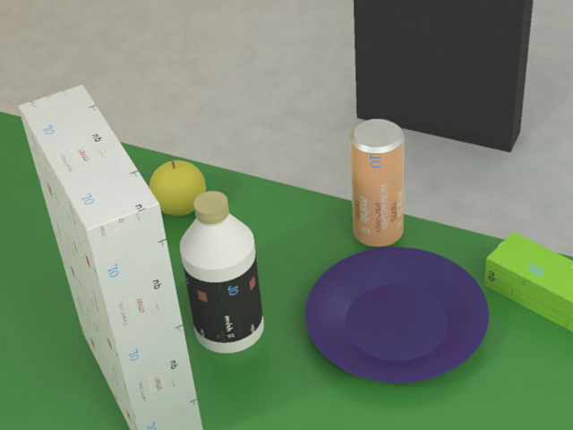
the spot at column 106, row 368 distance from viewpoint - 100.1 centimeters.
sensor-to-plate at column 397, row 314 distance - 107.1 centimeters.
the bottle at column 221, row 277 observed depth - 98.5 centimeters.
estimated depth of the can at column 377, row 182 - 108.2 centimeters.
